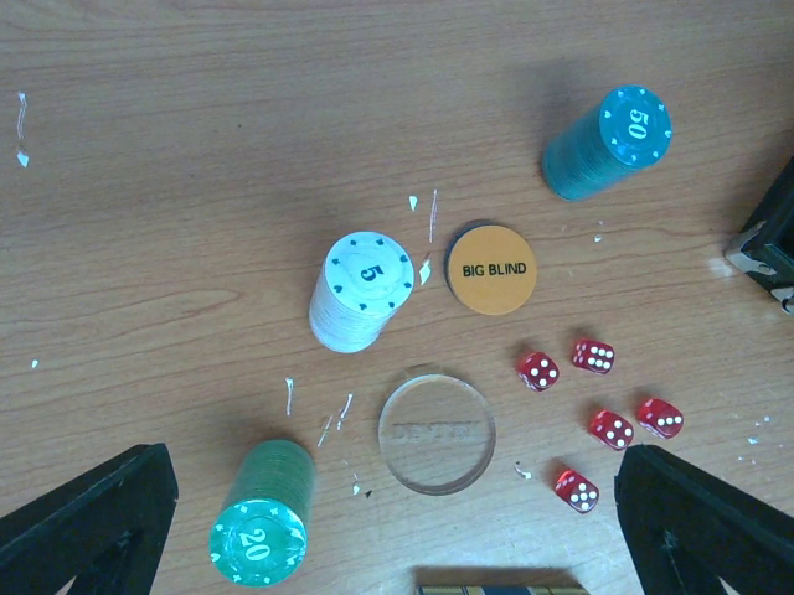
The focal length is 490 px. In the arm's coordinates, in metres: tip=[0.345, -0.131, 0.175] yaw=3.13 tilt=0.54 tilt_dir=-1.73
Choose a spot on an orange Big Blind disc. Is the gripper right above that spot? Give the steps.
Orange Big Blind disc: at (491, 265)
Going straight down, the gripper lands at: (367, 396)
Error right in the image: about 0.065 m
Error up in the image: about 0.070 m
Image right, in the arm's axes = (cos(yaw), sin(yaw)) = (cos(3.13), sin(3.13)) = (-1.000, 0.012)
Image up, in the arm's axes = (-sin(yaw), cos(yaw)) = (-0.012, -1.000)
Move = error right * image right + error up * image up = 0.065 * (-1.000, 0.012) + 0.070 * (-0.012, -1.000) = (-0.066, -0.069) m
Goal = tip + move = (0.345, -0.131) + (-0.066, -0.069) = (0.279, -0.200) m
Distance to move = sqrt((-0.066)^2 + (-0.069)^2) = 0.095 m
Lined up (within 0.02 m)? 0.095 >= 0.02, so no
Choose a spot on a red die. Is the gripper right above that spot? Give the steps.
Red die: at (572, 489)
Going straight down, the gripper lands at: (367, 396)
Error right in the image: about 0.104 m
Error up in the image: about -0.046 m
Image right, in the arm's axes = (cos(yaw), sin(yaw)) = (cos(3.13), sin(3.13)) = (-1.000, 0.012)
Image up, in the arm's axes = (-sin(yaw), cos(yaw)) = (-0.012, -1.000)
Move = error right * image right + error up * image up = 0.104 * (-1.000, 0.012) + (-0.046) * (-0.012, -1.000) = (-0.103, 0.047) m
Goal = tip + move = (0.345, -0.131) + (-0.103, 0.047) = (0.242, -0.084) m
Distance to move = sqrt((-0.103)^2 + 0.047^2) = 0.113 m
Lined up (within 0.02 m)? 0.113 >= 0.02, so no
